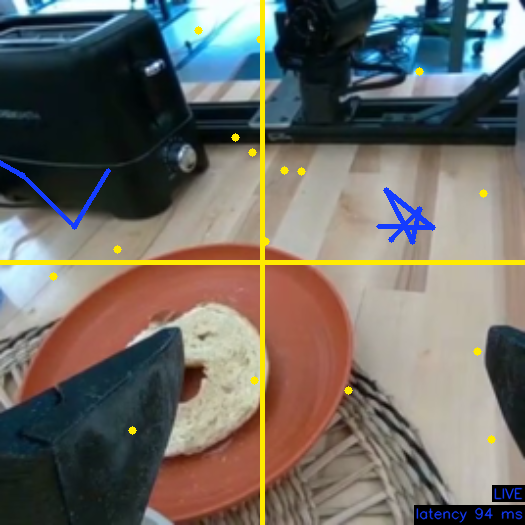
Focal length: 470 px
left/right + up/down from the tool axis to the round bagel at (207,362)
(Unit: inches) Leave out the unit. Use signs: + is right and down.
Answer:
(-2.4, +3.7)
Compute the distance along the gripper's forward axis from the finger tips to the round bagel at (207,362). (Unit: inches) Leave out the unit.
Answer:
5.8
